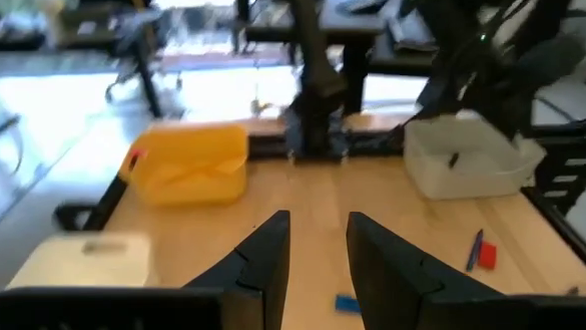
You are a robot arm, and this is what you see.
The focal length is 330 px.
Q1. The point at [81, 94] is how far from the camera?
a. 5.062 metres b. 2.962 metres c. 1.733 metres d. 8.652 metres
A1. b.

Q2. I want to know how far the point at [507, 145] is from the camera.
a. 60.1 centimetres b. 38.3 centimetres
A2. a.

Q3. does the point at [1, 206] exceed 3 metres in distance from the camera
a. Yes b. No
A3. b.

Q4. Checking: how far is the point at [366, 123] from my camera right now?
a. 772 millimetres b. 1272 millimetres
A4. a.

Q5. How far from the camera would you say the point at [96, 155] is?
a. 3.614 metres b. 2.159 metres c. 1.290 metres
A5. b.

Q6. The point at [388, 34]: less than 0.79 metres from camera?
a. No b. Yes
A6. a.

